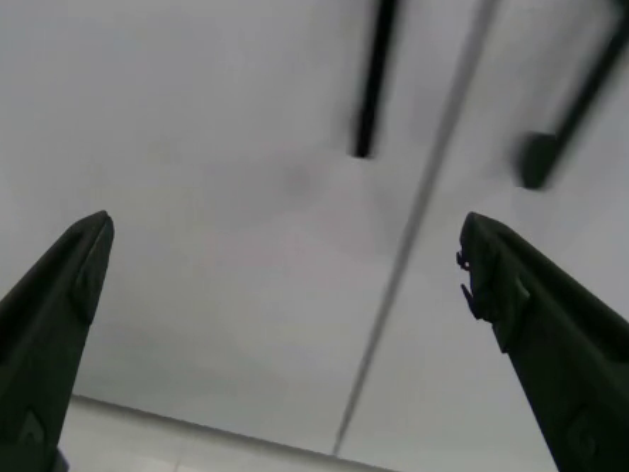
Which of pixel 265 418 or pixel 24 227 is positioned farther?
pixel 265 418

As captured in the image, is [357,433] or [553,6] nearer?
[553,6]

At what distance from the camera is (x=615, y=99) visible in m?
0.22

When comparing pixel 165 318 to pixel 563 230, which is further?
pixel 165 318

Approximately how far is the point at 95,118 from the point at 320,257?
0.546ft

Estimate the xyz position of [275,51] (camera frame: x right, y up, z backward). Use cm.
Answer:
(-1.9, 8.7, -21.8)

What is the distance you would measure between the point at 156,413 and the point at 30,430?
56.2 centimetres

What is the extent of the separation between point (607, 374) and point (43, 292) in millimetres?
101

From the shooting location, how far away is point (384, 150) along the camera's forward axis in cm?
25.1

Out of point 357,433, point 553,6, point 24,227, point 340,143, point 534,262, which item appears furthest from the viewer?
point 357,433

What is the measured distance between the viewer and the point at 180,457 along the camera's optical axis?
59.9 cm

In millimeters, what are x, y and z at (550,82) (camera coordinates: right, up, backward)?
(102, 67, -215)

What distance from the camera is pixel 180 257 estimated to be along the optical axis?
337 mm

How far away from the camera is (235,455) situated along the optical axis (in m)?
0.60

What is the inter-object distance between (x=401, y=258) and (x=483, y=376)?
0.485 ft

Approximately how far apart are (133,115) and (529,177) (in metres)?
0.21

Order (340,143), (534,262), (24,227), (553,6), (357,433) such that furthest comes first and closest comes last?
1. (357,433)
2. (24,227)
3. (340,143)
4. (553,6)
5. (534,262)

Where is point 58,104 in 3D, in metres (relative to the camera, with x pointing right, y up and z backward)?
(-0.149, 0.077, -0.252)

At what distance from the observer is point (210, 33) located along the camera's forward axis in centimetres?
21.3

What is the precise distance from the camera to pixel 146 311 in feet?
1.31

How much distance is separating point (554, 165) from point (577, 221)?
64 mm

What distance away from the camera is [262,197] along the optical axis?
285 mm

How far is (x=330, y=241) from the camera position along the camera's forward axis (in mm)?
304
